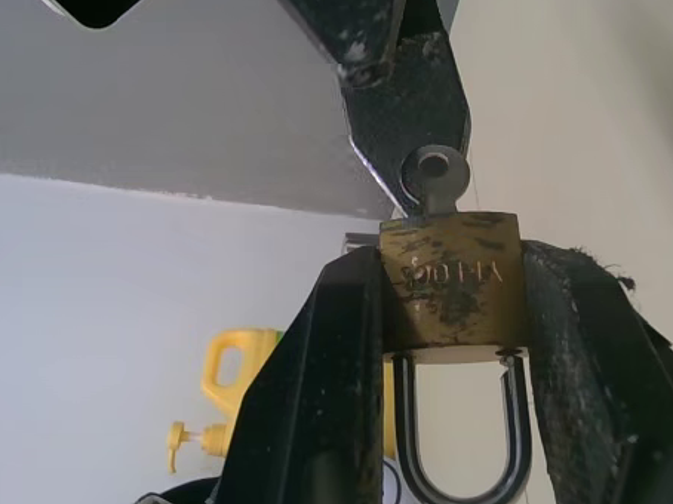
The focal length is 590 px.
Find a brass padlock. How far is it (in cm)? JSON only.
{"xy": [452, 264], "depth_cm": 9.1}
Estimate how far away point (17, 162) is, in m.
0.766
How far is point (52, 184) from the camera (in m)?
0.798
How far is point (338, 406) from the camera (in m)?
0.062
